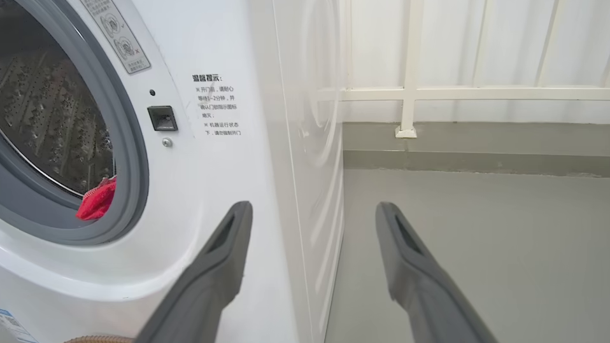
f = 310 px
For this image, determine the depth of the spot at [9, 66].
521 mm

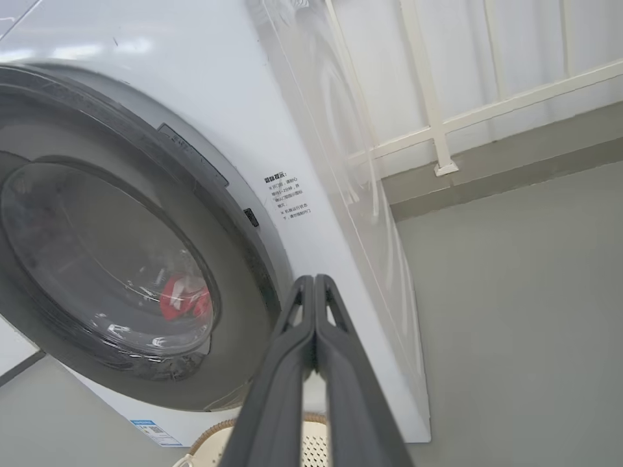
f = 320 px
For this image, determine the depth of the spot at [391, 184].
1337 mm

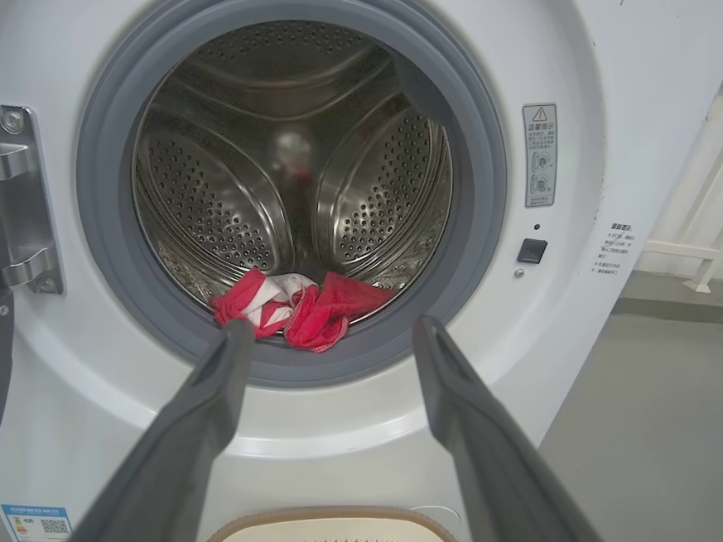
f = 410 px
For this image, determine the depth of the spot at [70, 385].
331 mm

